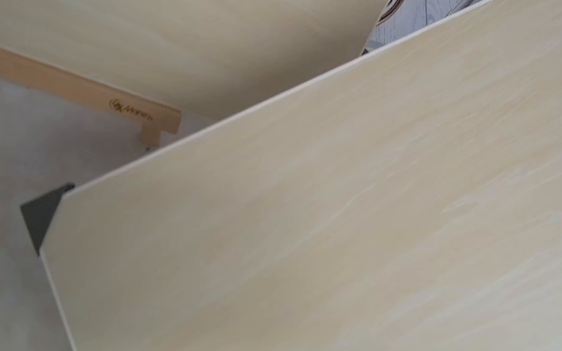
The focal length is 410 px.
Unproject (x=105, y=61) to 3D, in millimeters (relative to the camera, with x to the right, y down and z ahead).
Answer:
(-154, -95, 395)

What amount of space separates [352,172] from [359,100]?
4.1cm

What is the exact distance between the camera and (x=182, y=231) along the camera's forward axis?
0.800ft

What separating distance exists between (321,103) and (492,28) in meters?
0.12

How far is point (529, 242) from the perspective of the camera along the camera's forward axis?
224 millimetres

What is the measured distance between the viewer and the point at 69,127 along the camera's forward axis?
41.8 centimetres

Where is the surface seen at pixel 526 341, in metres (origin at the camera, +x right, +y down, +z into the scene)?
(0.143, 0.090, 0.219)

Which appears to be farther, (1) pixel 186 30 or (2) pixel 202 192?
(1) pixel 186 30

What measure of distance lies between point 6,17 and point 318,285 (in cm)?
32.4

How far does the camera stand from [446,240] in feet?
0.75

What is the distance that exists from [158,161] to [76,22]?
0.18 meters

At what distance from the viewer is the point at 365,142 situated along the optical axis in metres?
0.24

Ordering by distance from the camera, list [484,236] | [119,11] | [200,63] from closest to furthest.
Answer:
[484,236], [119,11], [200,63]

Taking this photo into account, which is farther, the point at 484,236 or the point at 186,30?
the point at 186,30

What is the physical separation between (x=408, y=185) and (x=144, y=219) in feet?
0.51

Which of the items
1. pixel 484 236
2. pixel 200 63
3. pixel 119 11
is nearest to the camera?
pixel 484 236

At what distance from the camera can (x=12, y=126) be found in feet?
1.30

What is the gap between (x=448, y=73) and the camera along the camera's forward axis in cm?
24.1

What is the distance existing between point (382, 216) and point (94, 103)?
0.997 ft

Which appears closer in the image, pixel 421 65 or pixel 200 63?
pixel 421 65

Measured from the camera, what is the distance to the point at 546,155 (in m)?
0.23

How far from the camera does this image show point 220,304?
23.7 cm

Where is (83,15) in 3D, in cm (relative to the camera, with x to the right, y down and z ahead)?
(-15.7, -12.1, 35.8)
